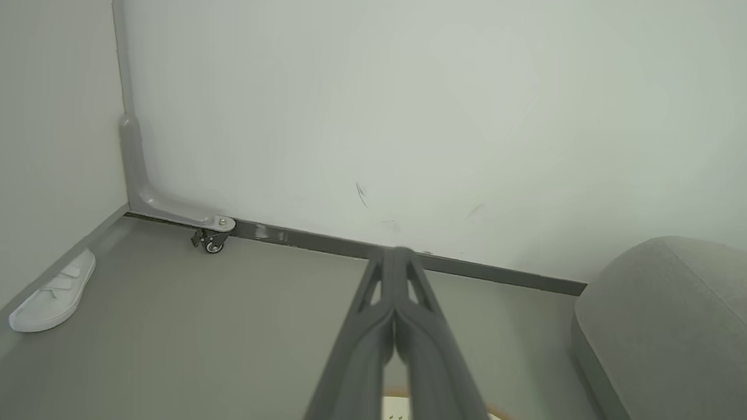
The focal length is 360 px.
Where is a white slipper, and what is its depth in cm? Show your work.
Location: (50, 306)
Edges: (46, 284), (71, 314)
Span in pixels = √((71 − 46)² + (314 − 284)²) = 39 px
Physical span ≈ 6.0 cm
Depth = focal length × physical span ÷ span in pixels = 360 × 6.0 ÷ 39 = 55.4 cm
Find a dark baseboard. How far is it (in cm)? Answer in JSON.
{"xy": [253, 231], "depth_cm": 79.6}
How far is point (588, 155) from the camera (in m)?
0.72
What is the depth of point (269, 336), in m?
0.61
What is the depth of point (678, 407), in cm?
46.3
